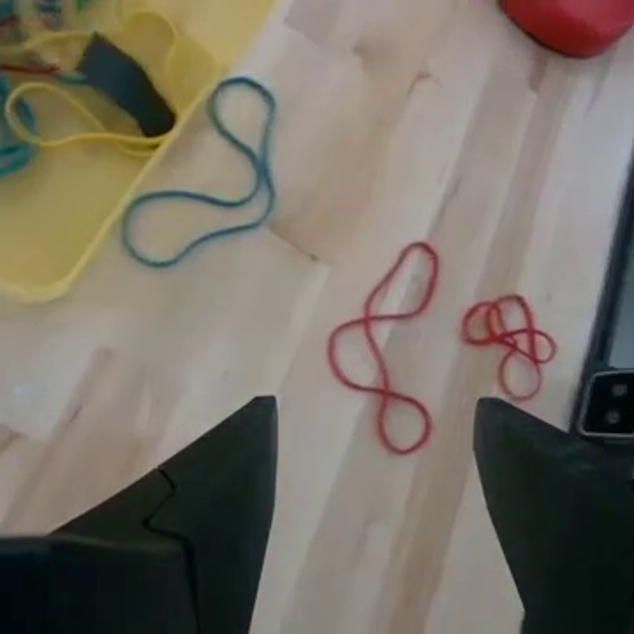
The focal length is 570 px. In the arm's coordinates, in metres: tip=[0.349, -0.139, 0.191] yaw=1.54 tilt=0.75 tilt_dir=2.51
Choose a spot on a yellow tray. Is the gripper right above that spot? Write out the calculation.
Yellow tray: at (23, 222)
Going straight down, the gripper lands at: (168, 449)
Offset right in the image ≈ -0.071 m
Offset up in the image ≈ 0.098 m
Image right, in the arm's axes = (cos(yaw), sin(yaw)) = (cos(1.54), sin(1.54)) = (0.031, 1.000)
Image up, in the arm's axes = (-sin(yaw), cos(yaw)) = (-1.000, 0.031)
Move = offset right × image right + offset up × image up = -0.071 × (0.031, 1.000) + 0.098 × (-1.000, 0.031) = (-0.100, -0.068) m
New position = tip + move = (0.349, -0.139) + (-0.100, -0.068) = (0.249, -0.207) m
Distance to move = √((-0.100)² + (-0.068)²) = 0.121 m
Lined up (within 0.02 m)? 0.121 ≥ 0.02, so no
